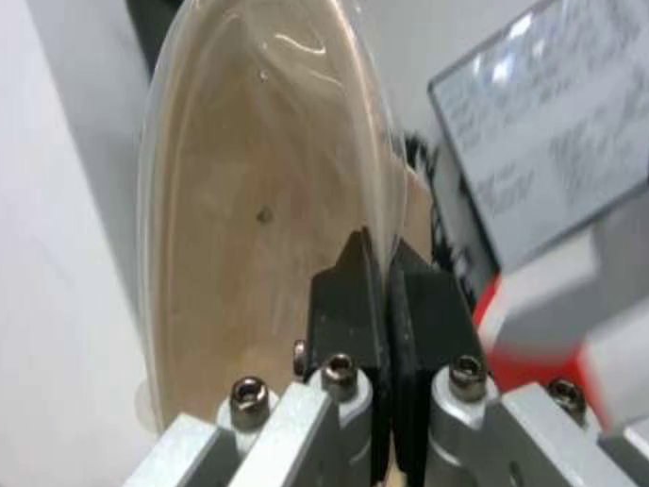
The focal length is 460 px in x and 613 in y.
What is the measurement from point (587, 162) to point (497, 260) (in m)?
0.570

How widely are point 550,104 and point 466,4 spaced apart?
1.934 feet

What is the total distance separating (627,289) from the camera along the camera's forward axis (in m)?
0.458

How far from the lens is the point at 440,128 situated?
8.119ft

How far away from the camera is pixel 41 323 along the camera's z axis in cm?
86.7

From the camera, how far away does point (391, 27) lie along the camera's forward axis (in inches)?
99.28

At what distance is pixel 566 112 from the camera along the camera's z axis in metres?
2.257

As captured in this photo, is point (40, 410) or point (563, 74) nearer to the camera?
point (40, 410)

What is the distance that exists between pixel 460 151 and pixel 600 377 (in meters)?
2.301

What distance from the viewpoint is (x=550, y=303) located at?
470 millimetres

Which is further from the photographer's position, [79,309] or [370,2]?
[370,2]

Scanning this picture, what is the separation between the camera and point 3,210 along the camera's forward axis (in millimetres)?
875

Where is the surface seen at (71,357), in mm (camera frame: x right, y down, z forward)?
(-471, 159, 862)

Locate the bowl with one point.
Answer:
(261, 186)

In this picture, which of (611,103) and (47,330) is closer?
(47,330)

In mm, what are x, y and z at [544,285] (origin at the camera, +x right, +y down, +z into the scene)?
(234, 34, 477)

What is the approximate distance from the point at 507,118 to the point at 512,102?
0.066 metres

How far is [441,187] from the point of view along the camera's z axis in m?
2.478
